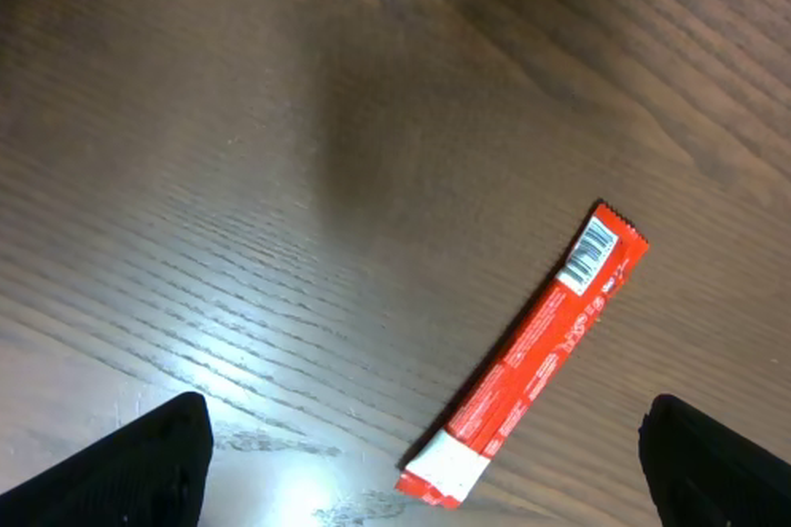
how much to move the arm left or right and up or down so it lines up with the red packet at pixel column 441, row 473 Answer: 0.9 centimetres to the right; 12.3 centimetres down.
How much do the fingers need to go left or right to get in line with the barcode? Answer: 7.7 centimetres to the right.
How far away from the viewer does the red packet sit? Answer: About 23.1 centimetres.
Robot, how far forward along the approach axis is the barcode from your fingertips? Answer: About 13.5 centimetres.
